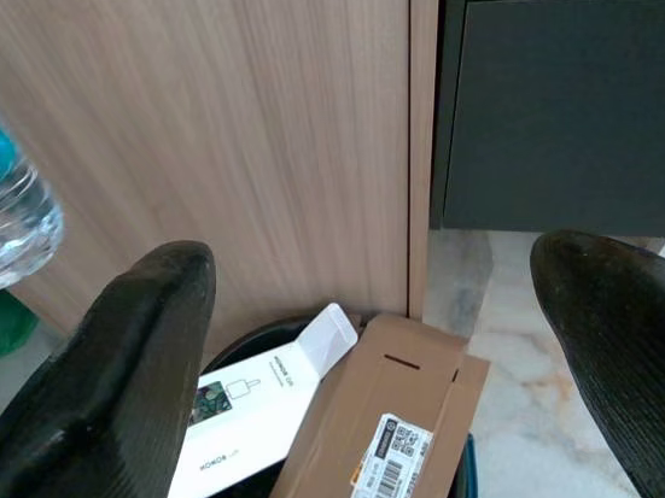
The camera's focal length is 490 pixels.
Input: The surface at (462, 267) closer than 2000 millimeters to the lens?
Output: Yep.
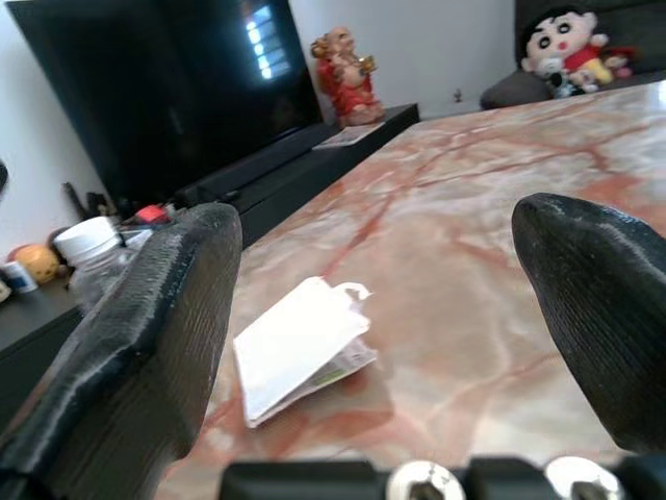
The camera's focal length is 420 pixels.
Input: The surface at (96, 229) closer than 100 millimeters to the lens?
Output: Nope.
